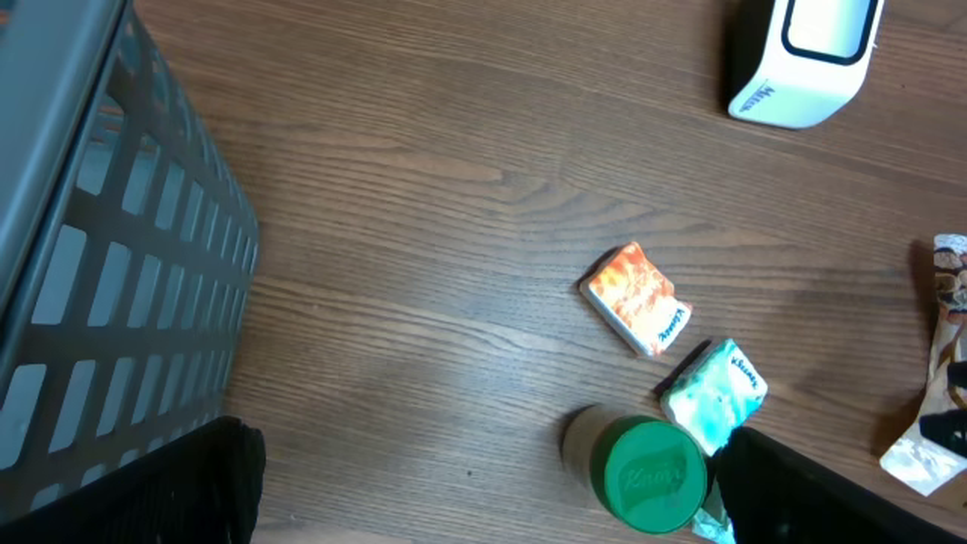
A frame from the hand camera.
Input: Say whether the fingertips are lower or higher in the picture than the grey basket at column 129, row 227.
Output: lower
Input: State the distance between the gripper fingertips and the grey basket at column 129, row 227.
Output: 5.4in
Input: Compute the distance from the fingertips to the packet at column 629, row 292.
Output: 11.5in
